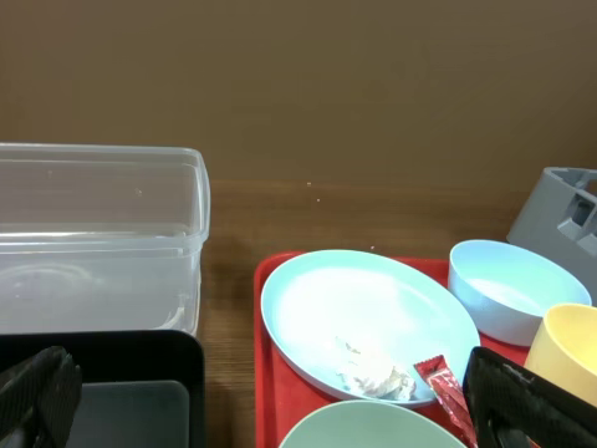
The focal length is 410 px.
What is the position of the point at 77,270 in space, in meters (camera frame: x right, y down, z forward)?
(-0.146, 0.031, 0.256)

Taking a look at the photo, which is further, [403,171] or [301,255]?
[403,171]

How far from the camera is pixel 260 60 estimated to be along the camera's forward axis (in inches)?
21.25

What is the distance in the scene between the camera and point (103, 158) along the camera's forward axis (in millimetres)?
388

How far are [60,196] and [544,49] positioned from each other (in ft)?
2.189

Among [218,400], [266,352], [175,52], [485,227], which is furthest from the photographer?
[485,227]

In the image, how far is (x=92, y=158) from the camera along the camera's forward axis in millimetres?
386

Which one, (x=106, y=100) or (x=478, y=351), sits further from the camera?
(x=106, y=100)

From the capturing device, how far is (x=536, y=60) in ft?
1.986

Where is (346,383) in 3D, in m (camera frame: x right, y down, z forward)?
(0.034, 0.114, 0.289)

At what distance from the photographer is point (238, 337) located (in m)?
0.332

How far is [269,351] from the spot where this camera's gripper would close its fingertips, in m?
0.233

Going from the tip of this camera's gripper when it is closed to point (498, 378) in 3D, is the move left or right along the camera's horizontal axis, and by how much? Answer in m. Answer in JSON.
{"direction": "right", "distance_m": 0.048}

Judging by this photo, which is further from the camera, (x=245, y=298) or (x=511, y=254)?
(x=511, y=254)

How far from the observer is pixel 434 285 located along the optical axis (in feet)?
1.294

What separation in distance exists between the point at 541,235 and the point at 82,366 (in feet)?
1.637

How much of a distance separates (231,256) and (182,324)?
0.377 feet

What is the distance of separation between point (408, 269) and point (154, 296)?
248mm

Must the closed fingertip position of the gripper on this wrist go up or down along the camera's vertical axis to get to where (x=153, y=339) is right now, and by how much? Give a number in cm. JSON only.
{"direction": "down", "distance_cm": 4.5}

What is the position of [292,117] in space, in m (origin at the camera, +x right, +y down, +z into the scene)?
(-0.009, -0.154, 0.586)

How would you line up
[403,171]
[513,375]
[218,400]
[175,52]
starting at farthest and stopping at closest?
[403,171] > [175,52] > [218,400] > [513,375]

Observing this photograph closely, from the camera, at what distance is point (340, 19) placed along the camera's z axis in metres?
0.531

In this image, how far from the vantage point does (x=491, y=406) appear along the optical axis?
0.086 meters

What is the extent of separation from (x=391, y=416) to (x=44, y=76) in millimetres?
557

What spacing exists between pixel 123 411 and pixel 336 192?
431 millimetres

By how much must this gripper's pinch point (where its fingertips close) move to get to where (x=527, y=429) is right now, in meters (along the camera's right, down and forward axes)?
(0.049, 0.003, -0.020)

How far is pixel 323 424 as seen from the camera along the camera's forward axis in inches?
9.02
